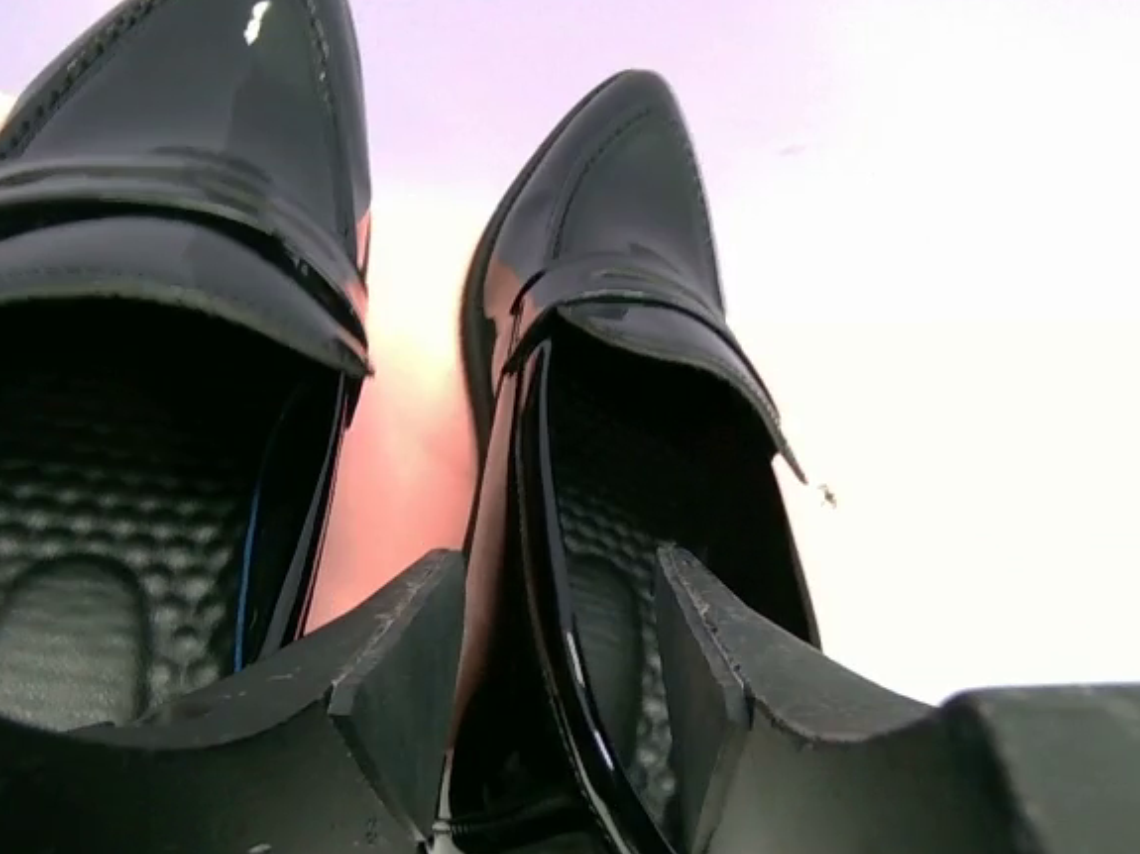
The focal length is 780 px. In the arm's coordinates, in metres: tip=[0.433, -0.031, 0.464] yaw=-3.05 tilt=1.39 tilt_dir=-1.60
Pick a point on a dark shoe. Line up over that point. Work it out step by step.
Dark shoe: at (157, 226)
Going straight down, the gripper lands at: (454, 625)
Gap right in the image ≈ -0.079 m
Gap up in the image ≈ 0.046 m
Image right, in the arm's axes = (cos(yaw), sin(yaw)) = (cos(-3.05), sin(-3.05)) = (-0.996, -0.091)
Image up, in the arm's axes = (-sin(yaw), cos(yaw)) = (0.091, -0.996)
Move = gap right · image right + gap up · image up = -0.079 · (-0.996, -0.091) + 0.046 · (0.091, -0.996) = (0.083, -0.039) m
New position = tip + move = (0.433, -0.031) + (0.083, -0.039) = (0.516, -0.070) m
Distance to move = √(0.083² + (-0.039)²) = 0.092 m
Already lined up (within 0.02 m)? 0.092 ≥ 0.02, so no
